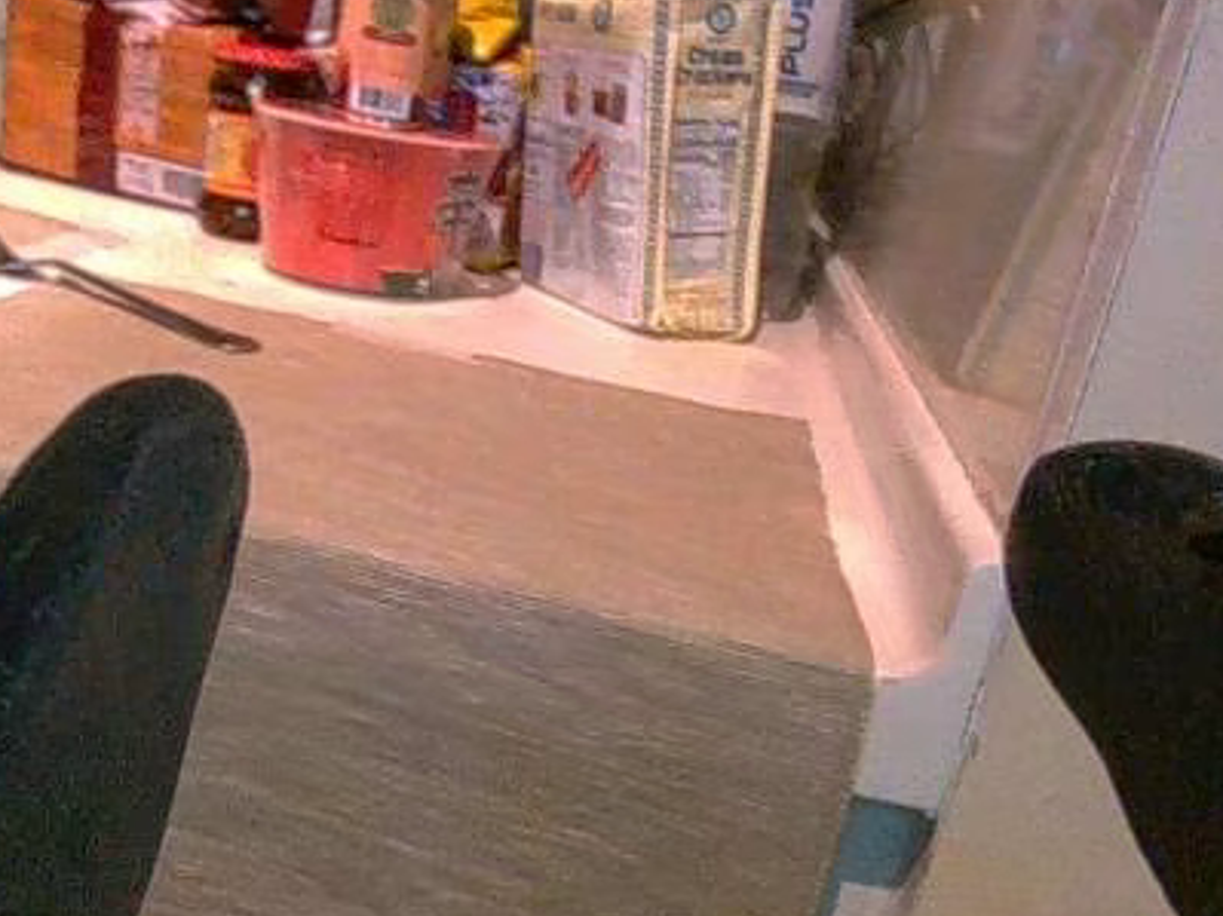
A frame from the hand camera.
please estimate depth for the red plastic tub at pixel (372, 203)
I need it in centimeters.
57.9

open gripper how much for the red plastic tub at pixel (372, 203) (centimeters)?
10.4

